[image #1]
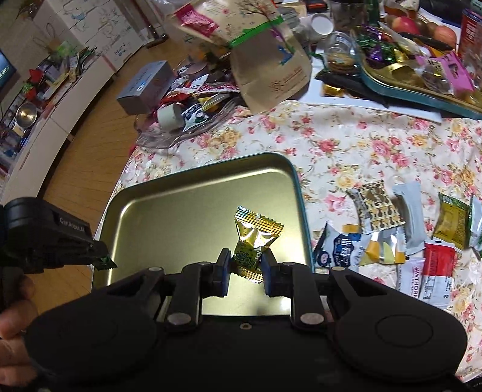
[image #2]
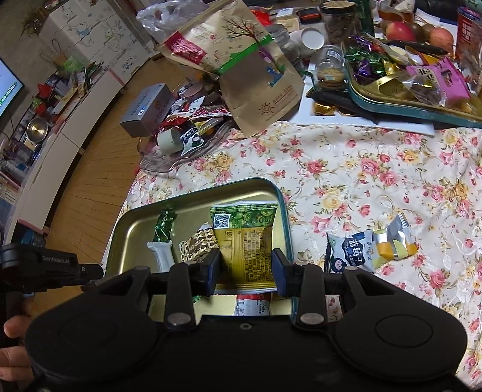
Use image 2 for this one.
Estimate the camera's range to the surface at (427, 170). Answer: About 23.9 centimeters.
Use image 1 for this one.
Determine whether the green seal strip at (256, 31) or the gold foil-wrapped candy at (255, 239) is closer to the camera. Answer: The gold foil-wrapped candy.
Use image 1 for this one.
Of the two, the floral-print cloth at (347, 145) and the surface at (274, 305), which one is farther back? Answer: The floral-print cloth at (347, 145).
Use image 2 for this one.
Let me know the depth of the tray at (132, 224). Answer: About 40.3 centimeters.
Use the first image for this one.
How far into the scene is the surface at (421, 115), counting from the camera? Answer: About 24.9 centimeters.
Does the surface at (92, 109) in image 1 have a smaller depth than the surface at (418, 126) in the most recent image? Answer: No.
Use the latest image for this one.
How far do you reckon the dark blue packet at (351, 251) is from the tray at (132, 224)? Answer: About 37.8 centimeters.
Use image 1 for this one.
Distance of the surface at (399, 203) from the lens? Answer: About 21.5 centimeters.
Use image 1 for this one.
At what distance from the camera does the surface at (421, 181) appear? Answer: About 22.8 centimeters.
